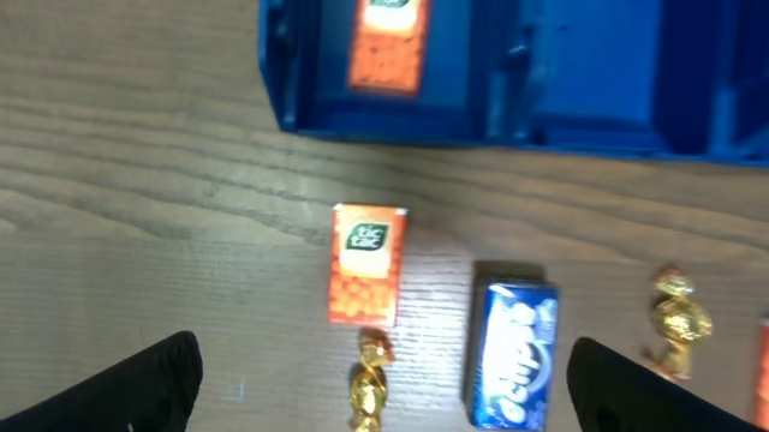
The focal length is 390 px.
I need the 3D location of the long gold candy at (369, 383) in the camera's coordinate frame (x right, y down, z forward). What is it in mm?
(-4, 90, 211)
